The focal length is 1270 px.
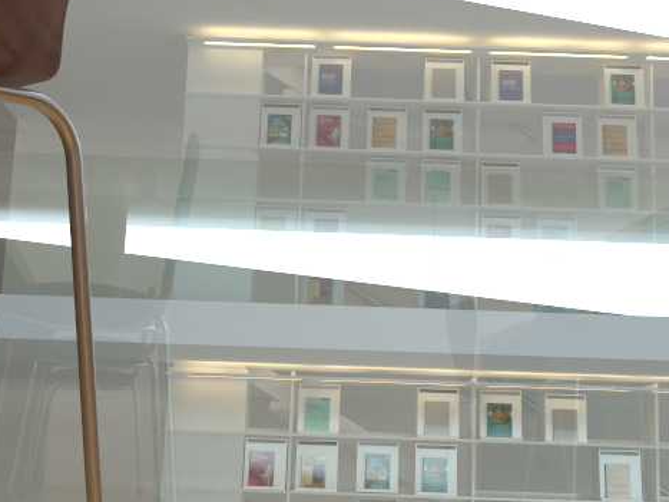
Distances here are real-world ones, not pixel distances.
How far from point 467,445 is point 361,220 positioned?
0.31m

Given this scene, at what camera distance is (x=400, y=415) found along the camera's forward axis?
1.58 m

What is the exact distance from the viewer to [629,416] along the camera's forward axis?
63.2 inches

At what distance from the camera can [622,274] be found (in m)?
1.64

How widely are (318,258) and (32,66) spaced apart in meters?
0.75

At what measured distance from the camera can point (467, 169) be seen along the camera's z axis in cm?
164

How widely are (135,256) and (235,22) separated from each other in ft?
1.09

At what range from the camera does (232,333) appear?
5.20ft

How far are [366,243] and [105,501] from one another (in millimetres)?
448

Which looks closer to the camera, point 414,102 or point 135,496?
point 135,496

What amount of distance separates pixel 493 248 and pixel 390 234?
5.3 inches

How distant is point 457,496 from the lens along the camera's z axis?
1572mm

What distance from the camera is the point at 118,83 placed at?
1625 mm

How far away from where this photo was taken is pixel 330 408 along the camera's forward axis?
158cm

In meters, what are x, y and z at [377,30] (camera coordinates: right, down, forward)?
(0.06, -0.29, 1.66)

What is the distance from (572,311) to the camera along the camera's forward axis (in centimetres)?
162

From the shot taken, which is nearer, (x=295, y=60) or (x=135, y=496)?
(x=135, y=496)

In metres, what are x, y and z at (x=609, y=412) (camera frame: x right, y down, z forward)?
(0.35, 0.20, 1.60)

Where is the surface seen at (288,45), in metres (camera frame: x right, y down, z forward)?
(-0.06, -0.27, 1.65)

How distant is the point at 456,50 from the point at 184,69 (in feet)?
1.17
